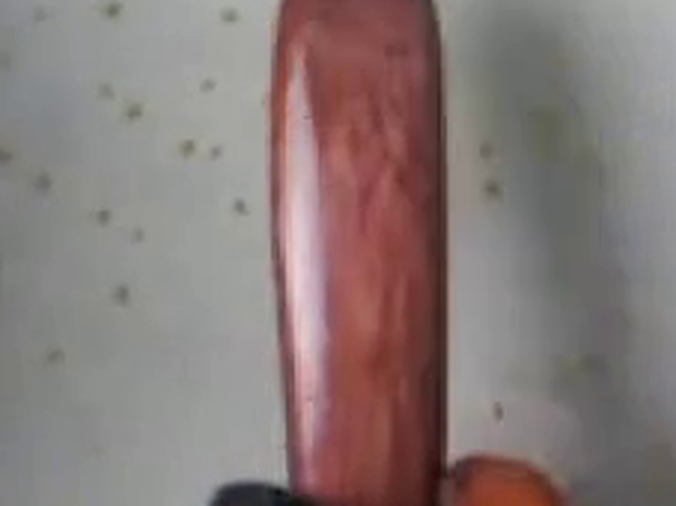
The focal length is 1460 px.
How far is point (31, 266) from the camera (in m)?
0.144
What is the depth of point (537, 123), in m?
0.136
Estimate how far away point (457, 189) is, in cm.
13.8
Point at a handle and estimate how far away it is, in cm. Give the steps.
Pixel: (355, 126)
Edges: (291, 453), (443, 451)
Size in pixels = √((443 - 291)² + (453 - 451)²) = 152 px
Actual size ≈ 1.1 cm
Distance = focal length · actual size / size in pixels = 1460 · 1.1 / 152 = 10.6 cm
